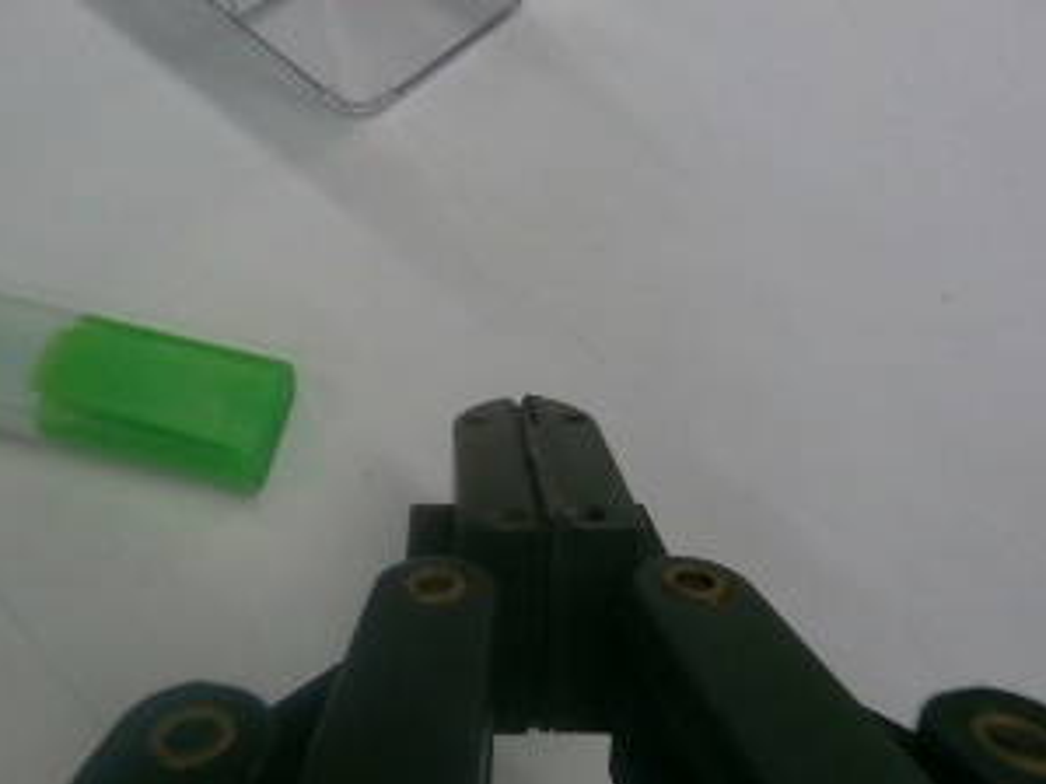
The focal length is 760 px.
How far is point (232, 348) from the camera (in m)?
0.151
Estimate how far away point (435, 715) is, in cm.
5.5
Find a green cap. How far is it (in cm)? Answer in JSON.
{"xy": [155, 397], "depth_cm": 13.0}
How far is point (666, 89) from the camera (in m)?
0.181
